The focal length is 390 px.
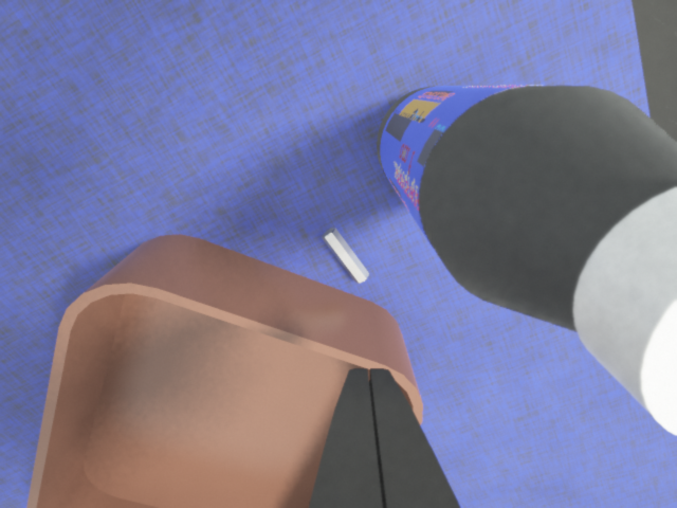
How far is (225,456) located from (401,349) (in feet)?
0.510

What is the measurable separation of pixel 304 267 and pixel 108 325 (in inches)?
4.24

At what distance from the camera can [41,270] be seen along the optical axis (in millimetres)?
211

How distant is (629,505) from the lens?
0.299m

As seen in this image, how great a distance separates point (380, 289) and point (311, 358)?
60 millimetres

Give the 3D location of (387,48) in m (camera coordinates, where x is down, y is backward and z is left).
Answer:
(-0.091, -0.173, -0.022)

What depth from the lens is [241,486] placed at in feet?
0.907

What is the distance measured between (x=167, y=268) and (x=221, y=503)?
208 mm

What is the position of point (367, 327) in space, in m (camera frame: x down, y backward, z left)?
(0.037, -0.195, -0.015)

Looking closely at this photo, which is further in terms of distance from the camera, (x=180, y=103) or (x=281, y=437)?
(x=281, y=437)

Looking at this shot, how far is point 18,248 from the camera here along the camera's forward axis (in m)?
0.205

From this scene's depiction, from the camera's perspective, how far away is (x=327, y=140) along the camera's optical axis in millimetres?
187

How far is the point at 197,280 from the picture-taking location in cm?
17.0

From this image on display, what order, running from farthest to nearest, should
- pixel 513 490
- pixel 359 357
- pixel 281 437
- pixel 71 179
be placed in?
pixel 513 490 → pixel 281 437 → pixel 71 179 → pixel 359 357

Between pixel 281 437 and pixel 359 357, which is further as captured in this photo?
pixel 281 437

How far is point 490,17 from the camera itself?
0.554ft

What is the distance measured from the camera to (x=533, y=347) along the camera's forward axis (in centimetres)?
23.9
